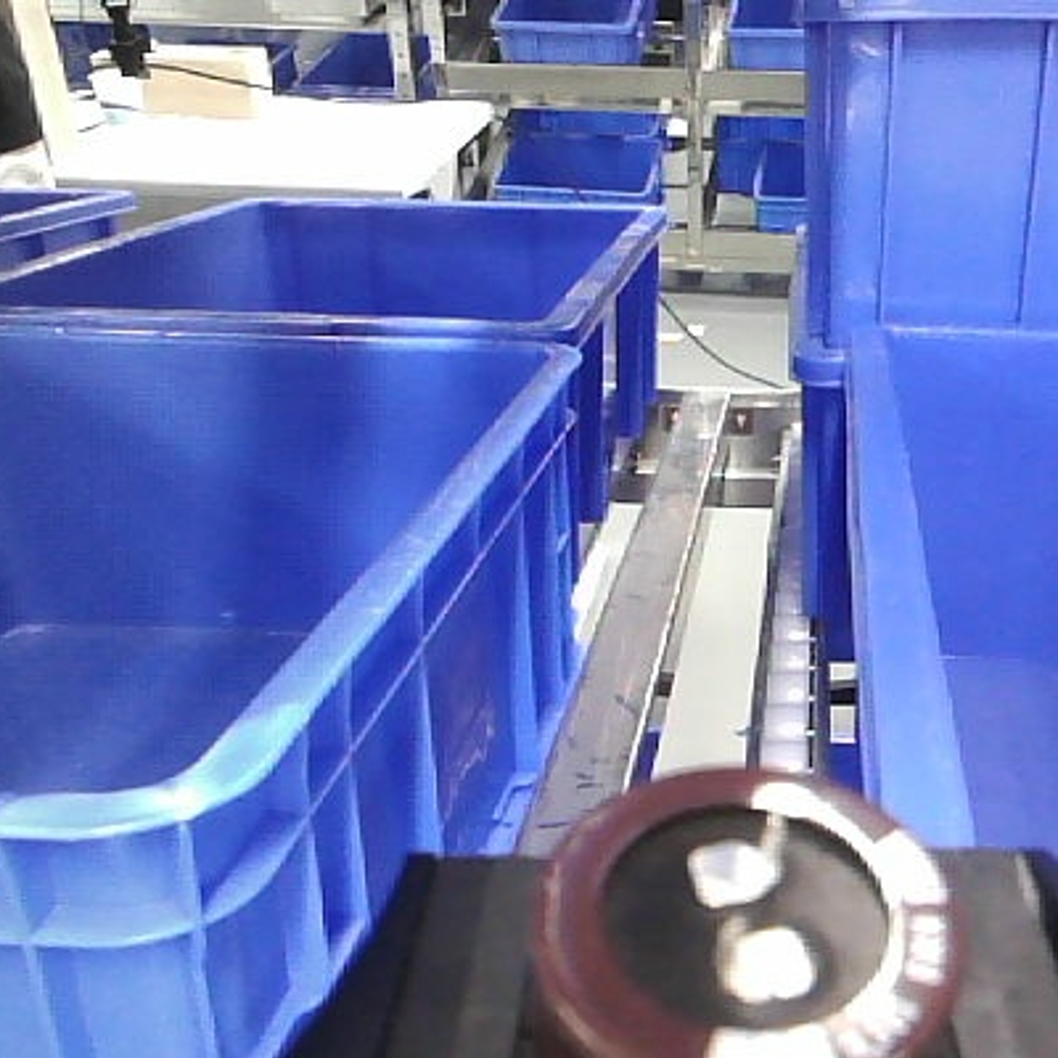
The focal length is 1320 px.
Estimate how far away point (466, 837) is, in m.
0.463
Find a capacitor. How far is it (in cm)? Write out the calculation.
Pixel: (752, 937)
Opposite edges: (538, 1019), (948, 1019)
Apparent span = 948 - 538 = 410 px
Physical span ~ 2.5 cm
Depth = focal length * physical span / apparent span = 1320 * 2.5 / 410 = 8.0 cm
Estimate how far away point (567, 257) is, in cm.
100.1
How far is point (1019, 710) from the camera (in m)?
0.595
